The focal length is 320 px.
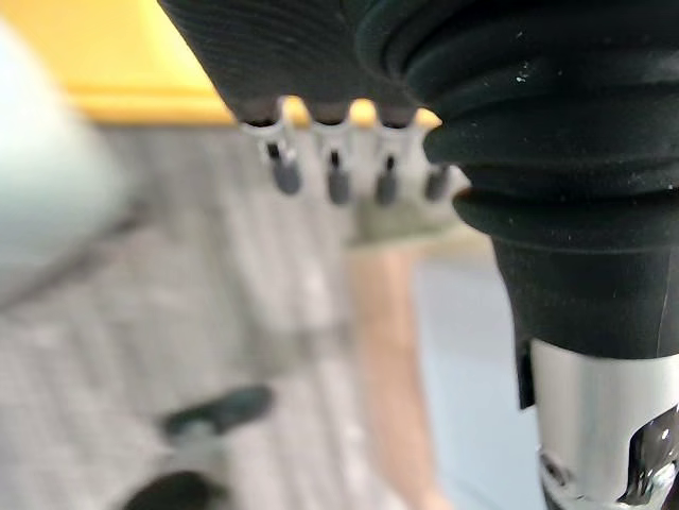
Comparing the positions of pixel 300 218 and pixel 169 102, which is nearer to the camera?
pixel 169 102

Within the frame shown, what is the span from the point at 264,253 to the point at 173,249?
0.157m

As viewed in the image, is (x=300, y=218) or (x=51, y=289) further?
(x=300, y=218)

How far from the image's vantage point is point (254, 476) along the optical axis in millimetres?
630

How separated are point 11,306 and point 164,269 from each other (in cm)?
20.0

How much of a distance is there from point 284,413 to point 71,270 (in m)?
0.452

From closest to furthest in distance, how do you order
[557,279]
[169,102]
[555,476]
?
[557,279] < [555,476] < [169,102]

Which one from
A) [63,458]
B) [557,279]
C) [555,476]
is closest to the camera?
[557,279]

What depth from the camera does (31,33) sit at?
0.918 ft

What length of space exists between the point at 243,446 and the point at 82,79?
61.6 centimetres

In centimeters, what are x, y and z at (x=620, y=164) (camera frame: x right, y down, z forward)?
(4.2, -1.6, 5.0)

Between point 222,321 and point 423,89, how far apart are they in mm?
600

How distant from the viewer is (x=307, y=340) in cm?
68.2

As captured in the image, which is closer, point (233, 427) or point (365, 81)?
point (365, 81)

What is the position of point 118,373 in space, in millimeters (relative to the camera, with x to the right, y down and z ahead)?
(-376, 177, 519)

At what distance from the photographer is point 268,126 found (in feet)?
0.420

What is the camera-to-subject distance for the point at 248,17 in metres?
0.072

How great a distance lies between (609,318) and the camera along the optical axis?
66 millimetres

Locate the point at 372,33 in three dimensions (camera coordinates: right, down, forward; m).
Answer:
(0.004, -0.044, 0.061)

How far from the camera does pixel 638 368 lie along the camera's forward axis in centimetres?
7.0

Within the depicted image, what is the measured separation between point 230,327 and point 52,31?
0.459 m

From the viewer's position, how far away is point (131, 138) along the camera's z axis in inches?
20.06

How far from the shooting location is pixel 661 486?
0.081 metres
